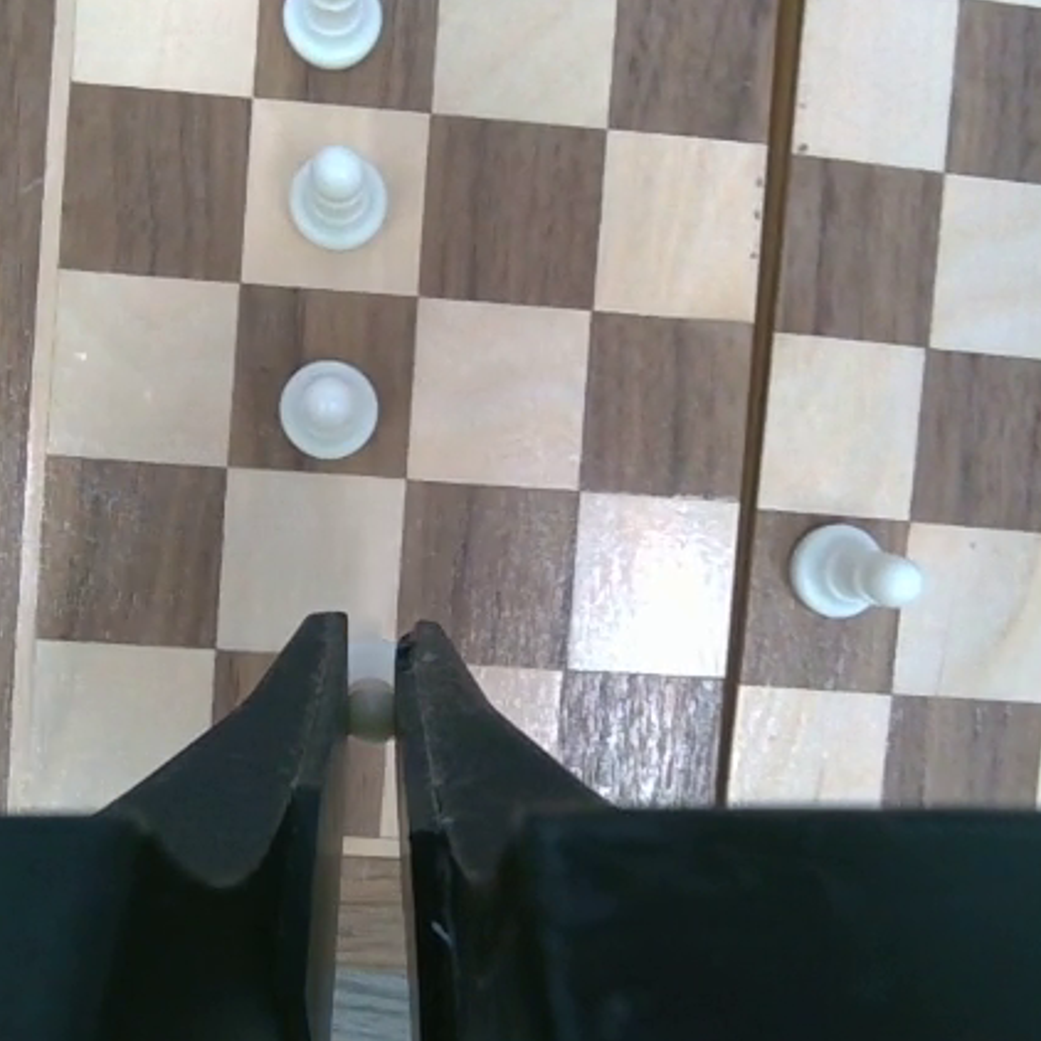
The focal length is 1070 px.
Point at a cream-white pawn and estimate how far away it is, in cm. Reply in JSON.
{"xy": [849, 576], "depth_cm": 17.5}
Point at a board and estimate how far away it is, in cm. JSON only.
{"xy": [652, 353], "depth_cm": 18.2}
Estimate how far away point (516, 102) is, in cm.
17.8
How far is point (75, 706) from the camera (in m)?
0.178
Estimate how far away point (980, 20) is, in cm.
18.4
